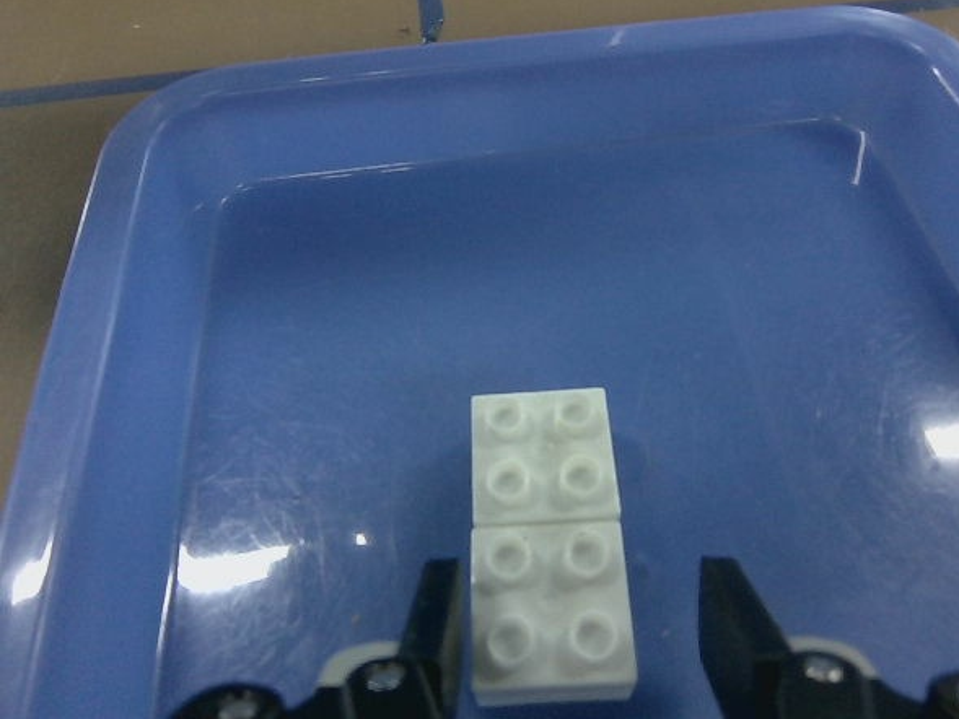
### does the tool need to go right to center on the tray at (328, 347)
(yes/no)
No.

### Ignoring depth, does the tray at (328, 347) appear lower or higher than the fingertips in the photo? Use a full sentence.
The tray at (328, 347) is higher in the photo.

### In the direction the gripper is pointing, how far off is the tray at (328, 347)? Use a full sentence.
The along-axis distance from the fingertips to the tray at (328, 347) works out to 6.1cm.

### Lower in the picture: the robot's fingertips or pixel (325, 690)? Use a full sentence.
Pixel (325, 690) is lower in the picture.

